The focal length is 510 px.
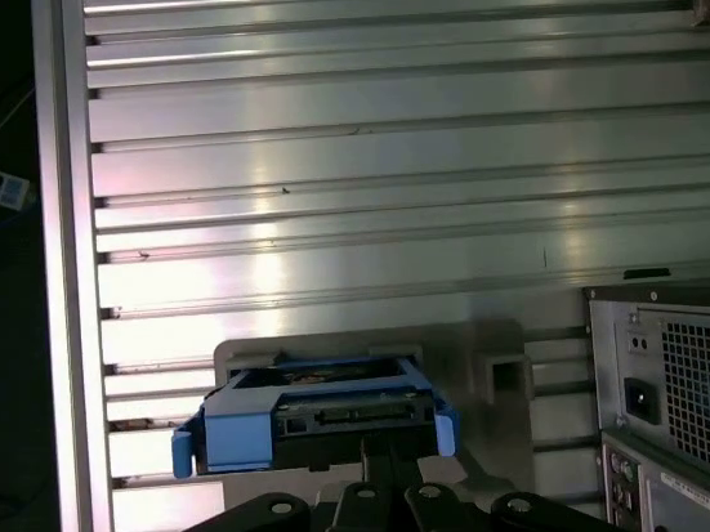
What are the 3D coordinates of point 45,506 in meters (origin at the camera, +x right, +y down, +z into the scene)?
(-0.712, 0.555, 1.170)

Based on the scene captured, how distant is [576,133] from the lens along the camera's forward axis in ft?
1.24

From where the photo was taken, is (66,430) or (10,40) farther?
(10,40)

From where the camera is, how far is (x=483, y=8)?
0.38 m

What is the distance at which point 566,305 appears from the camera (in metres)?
0.37

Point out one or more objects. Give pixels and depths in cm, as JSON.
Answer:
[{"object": "disk", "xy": [318, 414], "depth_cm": 21.1}]

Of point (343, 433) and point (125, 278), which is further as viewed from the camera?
point (125, 278)

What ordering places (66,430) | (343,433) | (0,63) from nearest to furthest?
(343,433), (66,430), (0,63)

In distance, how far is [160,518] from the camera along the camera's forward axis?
360 millimetres

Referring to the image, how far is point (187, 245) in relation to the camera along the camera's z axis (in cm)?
36.9

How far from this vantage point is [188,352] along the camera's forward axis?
14.39 inches

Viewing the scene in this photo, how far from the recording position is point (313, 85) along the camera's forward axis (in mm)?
374

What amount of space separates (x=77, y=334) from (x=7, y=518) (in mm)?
1131

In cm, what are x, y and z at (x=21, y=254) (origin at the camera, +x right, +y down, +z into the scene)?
(-77.8, -2.7, 118.3)

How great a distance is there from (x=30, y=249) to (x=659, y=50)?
4.198 feet

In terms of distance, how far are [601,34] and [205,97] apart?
30.0 centimetres

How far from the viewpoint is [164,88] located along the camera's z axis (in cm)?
37.2

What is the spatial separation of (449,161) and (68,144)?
0.910ft
